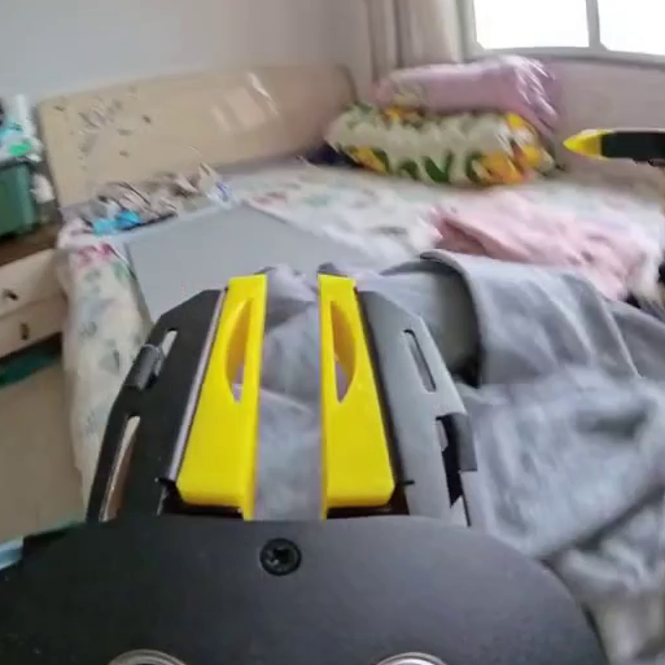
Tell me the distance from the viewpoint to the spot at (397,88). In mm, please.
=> 1877 mm
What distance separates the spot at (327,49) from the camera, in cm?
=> 239.9 cm
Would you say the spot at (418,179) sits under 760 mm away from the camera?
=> nope
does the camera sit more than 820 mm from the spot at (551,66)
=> yep
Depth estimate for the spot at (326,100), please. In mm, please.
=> 2519 mm
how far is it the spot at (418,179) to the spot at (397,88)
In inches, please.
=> 27.1 in
